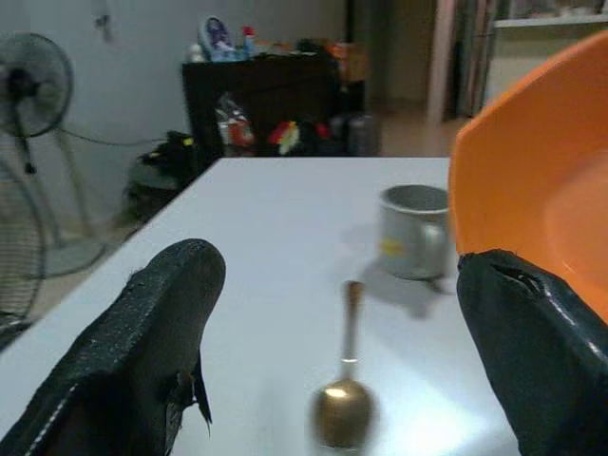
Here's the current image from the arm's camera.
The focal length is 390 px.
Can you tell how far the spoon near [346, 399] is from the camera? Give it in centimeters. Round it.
I'd estimate 25 centimeters.
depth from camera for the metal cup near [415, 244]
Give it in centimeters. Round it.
Depth: 38 centimeters.
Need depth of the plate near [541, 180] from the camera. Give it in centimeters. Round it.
I'd say 24 centimeters.
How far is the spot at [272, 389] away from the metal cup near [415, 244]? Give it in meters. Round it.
My estimate is 0.19 meters.
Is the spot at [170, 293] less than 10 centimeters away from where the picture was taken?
yep
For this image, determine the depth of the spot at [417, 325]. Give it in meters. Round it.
0.35 meters.
